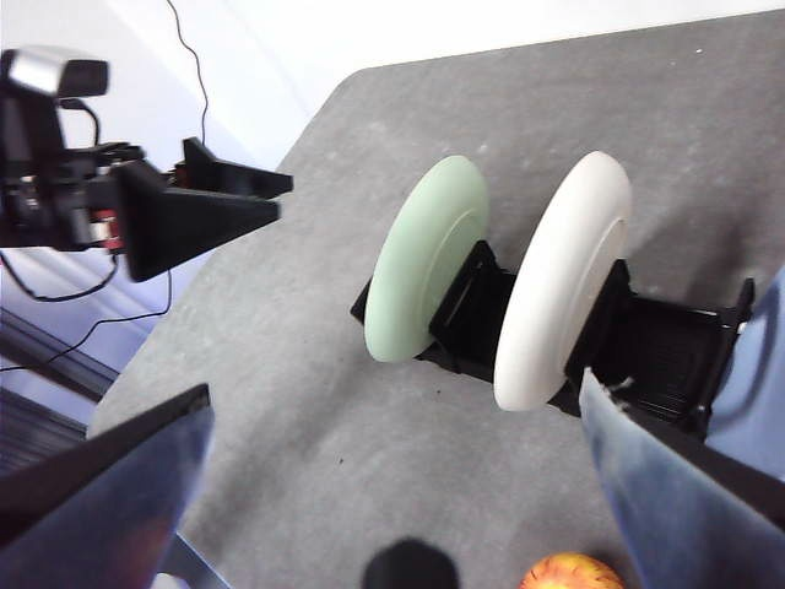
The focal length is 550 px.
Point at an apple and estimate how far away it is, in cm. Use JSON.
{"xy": [566, 569], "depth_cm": 5.4}
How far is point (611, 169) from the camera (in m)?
0.364
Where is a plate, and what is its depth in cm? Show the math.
Pixel: (439, 223)
Opposite edges: (375, 359), (471, 162)
Apparent span = sqrt((471 - 375)**2 + (359 - 162)**2) = 219 px
True span ~ 18.7 cm
Distance = focal length * true span / apparent span = 550 * 18.7 / 219 = 47.0 cm
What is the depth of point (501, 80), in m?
0.782
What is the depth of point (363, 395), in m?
0.589
